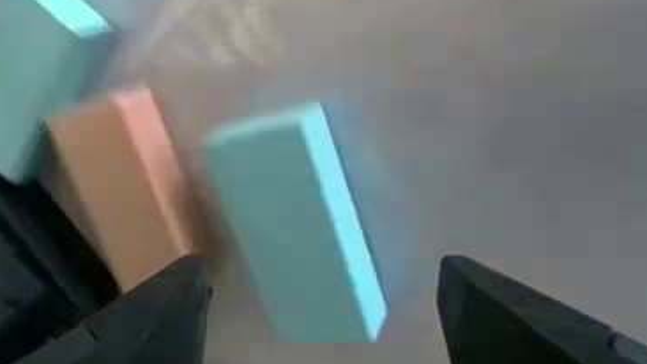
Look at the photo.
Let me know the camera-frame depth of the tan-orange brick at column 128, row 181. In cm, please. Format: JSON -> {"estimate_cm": 15.1}
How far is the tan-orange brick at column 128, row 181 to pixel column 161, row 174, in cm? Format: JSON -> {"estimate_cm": 0.9}
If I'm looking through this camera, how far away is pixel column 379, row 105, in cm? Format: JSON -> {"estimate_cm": 13.9}
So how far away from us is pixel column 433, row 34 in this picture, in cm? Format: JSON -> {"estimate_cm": 12.8}
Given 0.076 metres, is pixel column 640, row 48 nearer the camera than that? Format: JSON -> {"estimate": false}
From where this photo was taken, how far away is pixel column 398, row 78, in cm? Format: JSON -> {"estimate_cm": 13.5}
